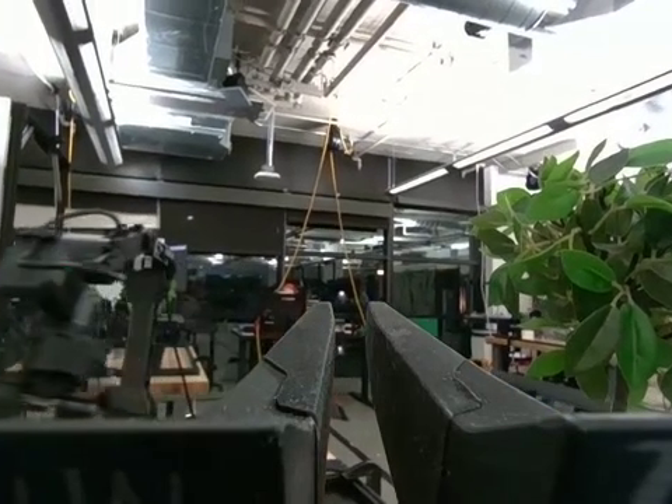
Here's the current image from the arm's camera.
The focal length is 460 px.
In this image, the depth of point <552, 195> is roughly 1.1 feet.
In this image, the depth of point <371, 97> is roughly 14.6 feet.
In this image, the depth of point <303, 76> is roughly 13.2 feet.
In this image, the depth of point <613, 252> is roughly 1.0 feet.
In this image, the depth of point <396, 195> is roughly 18.3 feet.
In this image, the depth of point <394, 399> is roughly 0.3 feet.
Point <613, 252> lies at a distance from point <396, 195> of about 17.6 feet.
